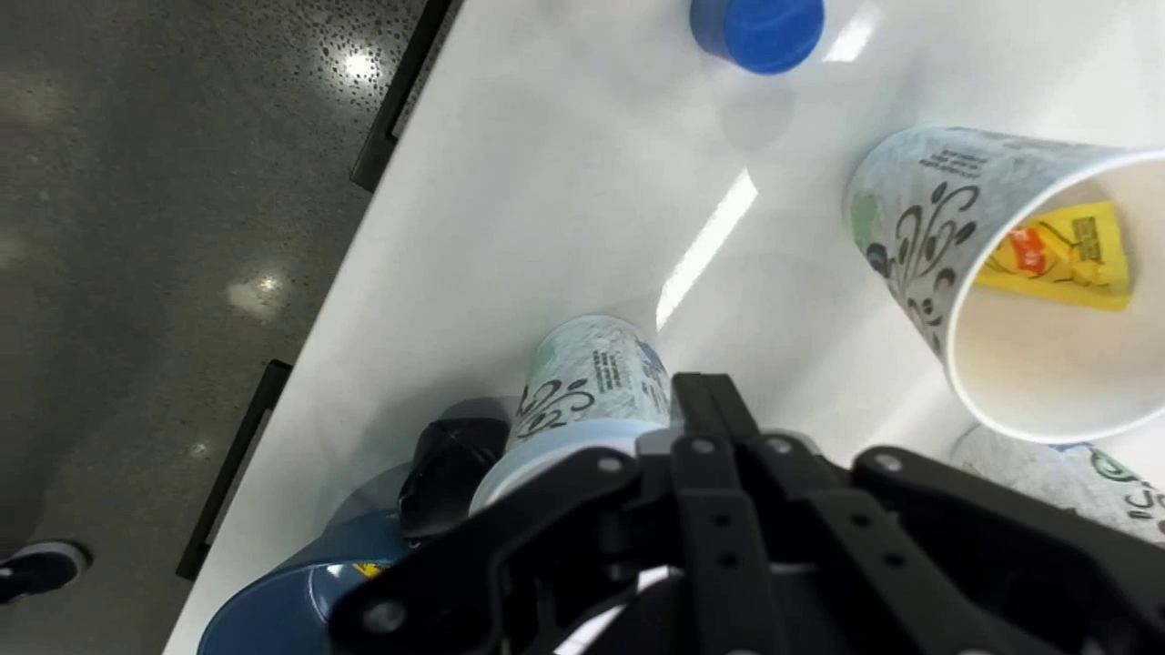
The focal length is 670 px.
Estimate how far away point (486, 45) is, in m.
0.245
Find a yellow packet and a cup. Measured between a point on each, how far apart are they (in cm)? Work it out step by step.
Yellow packet: pixel (1058, 260), depth ≈ 22.9 cm
Cup: pixel (1053, 365), depth ≈ 22.1 cm
Difference across the image ≈ 3.6 cm
Depth difference = 22.9 − 22.1 = 0.8 cm
Straight-line distance = √(difference across the image² + depth difference²) = √(3.6² + 0.8²) = 3.7 cm
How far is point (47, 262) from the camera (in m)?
1.120
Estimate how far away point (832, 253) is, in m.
0.288
